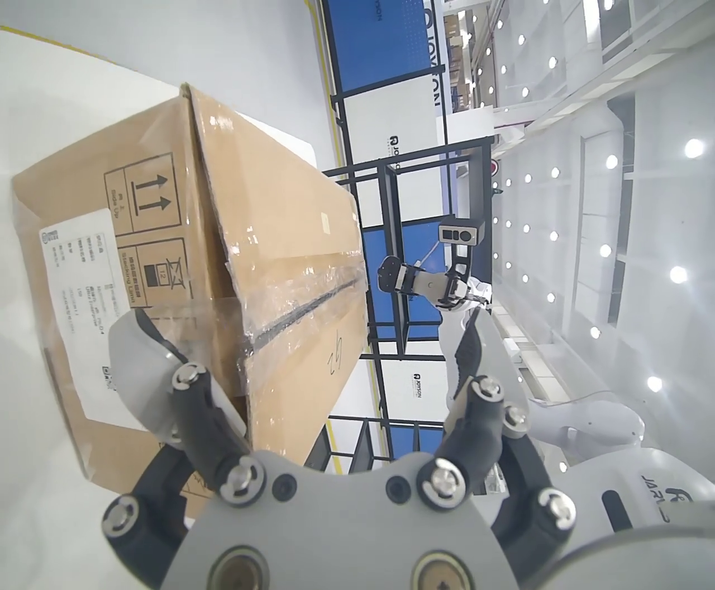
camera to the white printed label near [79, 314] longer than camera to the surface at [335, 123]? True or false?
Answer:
False.
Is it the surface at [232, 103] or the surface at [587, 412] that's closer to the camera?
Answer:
surface at [587, 412]
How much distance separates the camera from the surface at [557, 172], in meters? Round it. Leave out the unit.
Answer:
4.7
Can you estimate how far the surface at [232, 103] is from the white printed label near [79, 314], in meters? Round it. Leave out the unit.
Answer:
1.6
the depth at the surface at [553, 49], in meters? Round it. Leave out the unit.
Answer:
3.7
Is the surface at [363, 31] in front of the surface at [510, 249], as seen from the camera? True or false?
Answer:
True.
